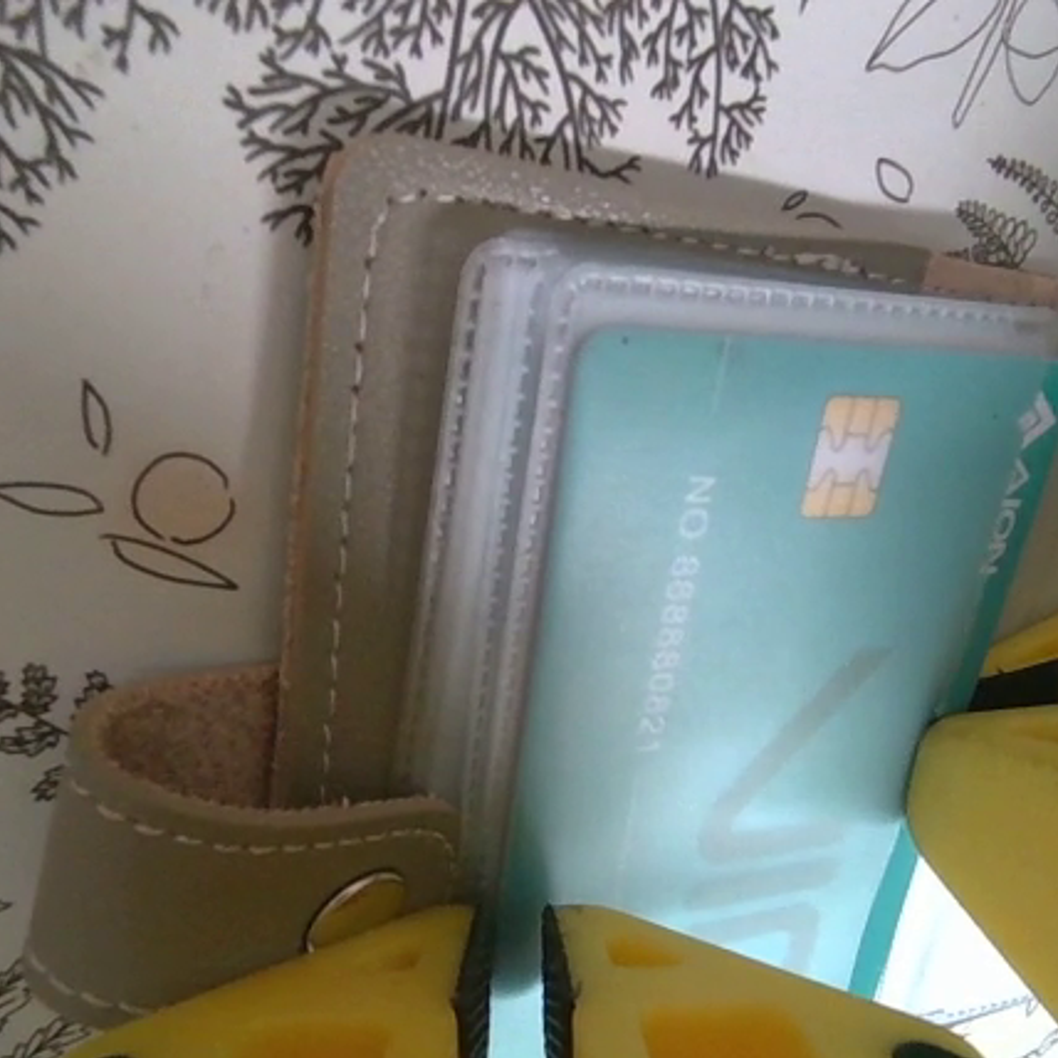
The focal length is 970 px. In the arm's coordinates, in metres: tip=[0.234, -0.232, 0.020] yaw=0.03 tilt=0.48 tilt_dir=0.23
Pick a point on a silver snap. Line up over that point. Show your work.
Silver snap: pixel (354, 910)
Going straight down, the gripper lands at: (516, 947)
Gap right in the image ≈ -0.017 m
Gap up in the image ≈ 0.014 m
Image right, in the arm's axes = (cos(yaw), sin(yaw)) = (cos(0.03), sin(0.03)) = (1.000, 0.030)
Image up, in the arm's axes = (-sin(yaw), cos(yaw)) = (-0.030, 1.000)
Move = gap right · image right + gap up · image up = -0.017 · (1.000, 0.030) + 0.014 · (-0.030, 1.000) = (-0.017, 0.013) m
New position = tip + move = (0.234, -0.232) + (-0.017, 0.013) = (0.217, -0.219) m
Length of the move = √((-0.017)² + 0.013²) = 0.021 m
Lined up before moving (within 0.02 m)? 0.021 ≥ 0.02, so no
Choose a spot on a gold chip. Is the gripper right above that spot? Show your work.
Gold chip: pixel (851, 456)
Going straight down, the gripper lands at: (516, 947)
Gap right in the image ≈ 0.031 m
Gap up in the image ≈ 0.046 m
Image right, in the arm's axes = (cos(yaw), sin(yaw)) = (cos(0.03), sin(0.03)) = (1.000, 0.030)
Image up, in the arm's axes = (-sin(yaw), cos(yaw)) = (-0.030, 1.000)
Move = gap right · image right + gap up · image up = 0.031 · (1.000, 0.030) + 0.046 · (-0.030, 1.000) = (0.030, 0.047) m
New position = tip + move = (0.234, -0.232) + (0.030, 0.047) = (0.264, -0.185) m
Length of the move = √(0.030² + 0.047²) = 0.056 m
Lined up (within 0.02 m)? 0.056 ≥ 0.02, so no
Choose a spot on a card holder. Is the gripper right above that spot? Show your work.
Card holder: pixel (379, 495)
Going straight down, the gripper lands at: (516, 947)
Gap right in the image ≈ -0.011 m
Gap up in the image ≈ 0.046 m
Image right, in the arm's axes = (cos(yaw), sin(yaw)) = (cos(0.03), sin(0.03)) = (1.000, 0.030)
Image up, in the arm's axes = (-sin(yaw), cos(yaw)) = (-0.030, 1.000)
Move = gap right · image right + gap up · image up = -0.011 · (1.000, 0.030) + 0.046 · (-0.030, 1.000) = (-0.012, 0.046) m
New position = tip + move = (0.234, -0.232) + (-0.012, 0.046) = (0.222, -0.186) m
Length of the move = √((-0.012)² + 0.046²) = 0.048 m
Lined up (within 0.02 m)? 0.048 ≥ 0.02, so no
